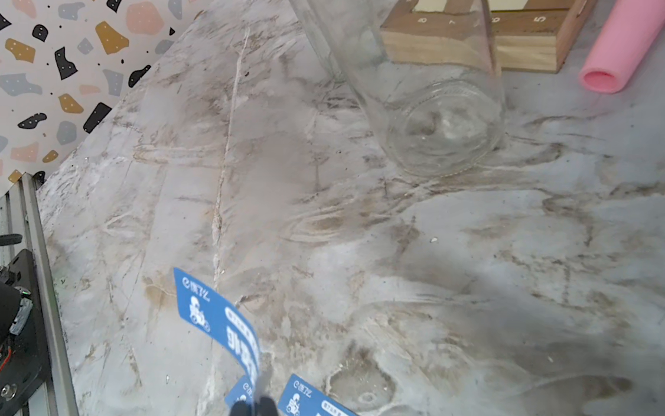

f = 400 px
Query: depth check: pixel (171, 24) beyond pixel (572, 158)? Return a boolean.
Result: true
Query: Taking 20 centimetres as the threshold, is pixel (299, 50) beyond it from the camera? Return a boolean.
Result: true
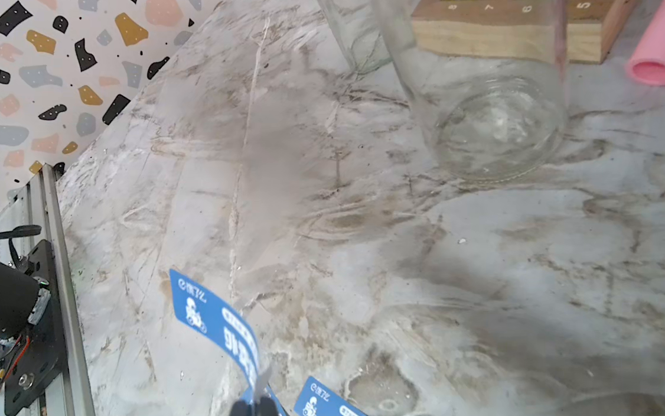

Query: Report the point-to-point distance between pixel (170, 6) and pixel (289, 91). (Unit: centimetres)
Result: 38.3 centimetres
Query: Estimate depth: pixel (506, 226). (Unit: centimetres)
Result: 23.6 centimetres
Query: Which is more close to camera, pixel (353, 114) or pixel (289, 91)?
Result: pixel (353, 114)
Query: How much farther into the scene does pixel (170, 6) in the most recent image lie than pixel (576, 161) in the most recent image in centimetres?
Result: 37.2 centimetres
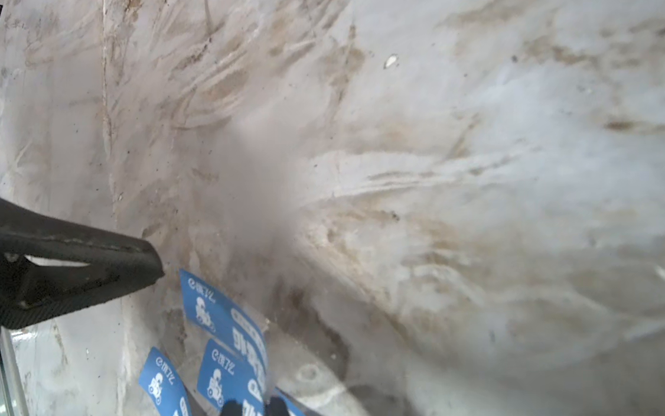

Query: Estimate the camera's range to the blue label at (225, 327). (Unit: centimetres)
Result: 14.3 centimetres
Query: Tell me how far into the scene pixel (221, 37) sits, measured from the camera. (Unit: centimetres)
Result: 16.7 centimetres
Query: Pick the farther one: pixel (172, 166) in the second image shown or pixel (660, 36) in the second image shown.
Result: pixel (172, 166) in the second image shown
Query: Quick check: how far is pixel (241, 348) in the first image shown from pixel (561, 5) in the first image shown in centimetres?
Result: 26.7 centimetres
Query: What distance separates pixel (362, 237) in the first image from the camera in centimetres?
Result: 27.1 centimetres
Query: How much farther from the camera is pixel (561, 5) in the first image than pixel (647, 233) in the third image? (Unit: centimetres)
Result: 17.4 centimetres
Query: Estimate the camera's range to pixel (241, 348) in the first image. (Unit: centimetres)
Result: 10.5 centimetres
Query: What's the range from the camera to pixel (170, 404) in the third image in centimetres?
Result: 15.5 centimetres
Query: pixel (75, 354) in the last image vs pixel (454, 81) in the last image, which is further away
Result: pixel (75, 354) in the last image
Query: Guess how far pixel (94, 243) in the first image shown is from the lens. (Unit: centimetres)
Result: 39.2 centimetres
